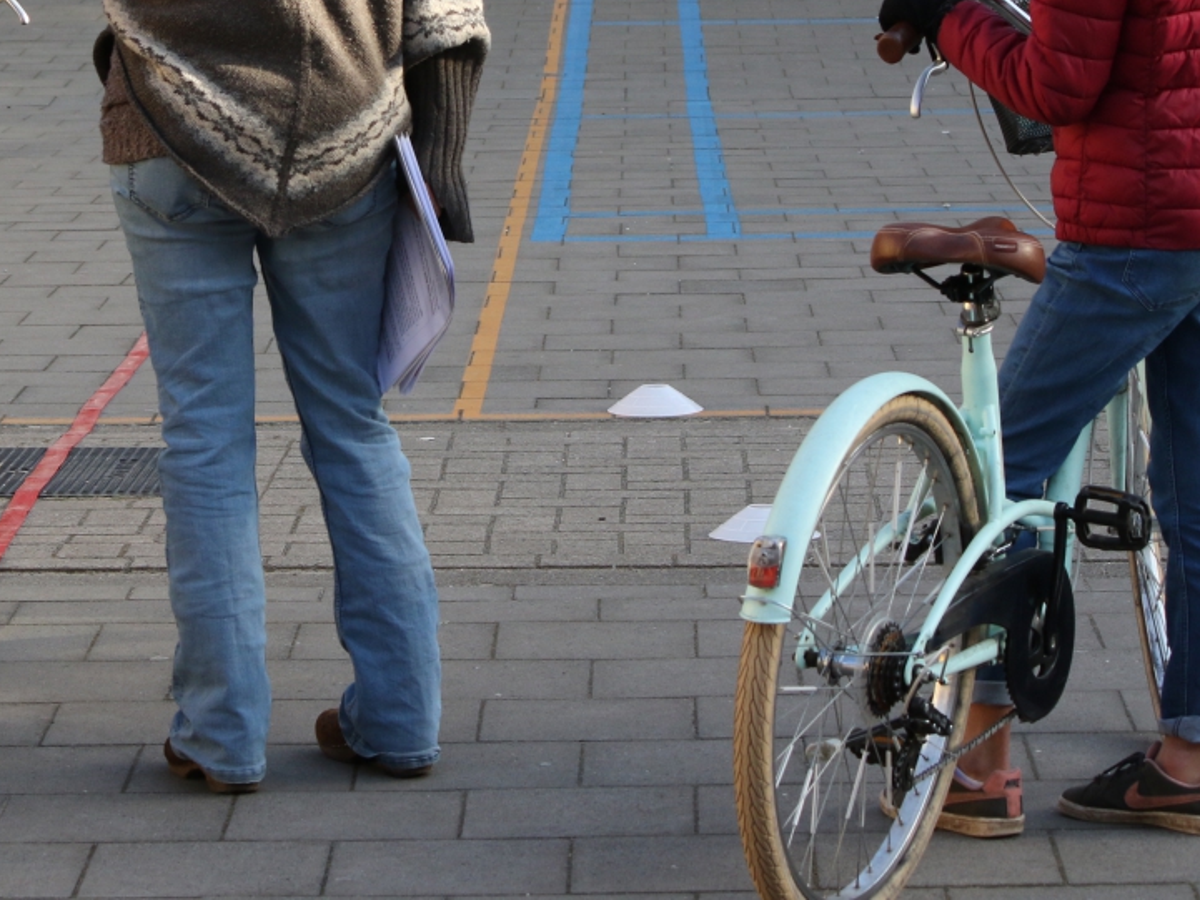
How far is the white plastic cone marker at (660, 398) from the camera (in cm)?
1160.2
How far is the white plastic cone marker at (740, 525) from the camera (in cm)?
975.0
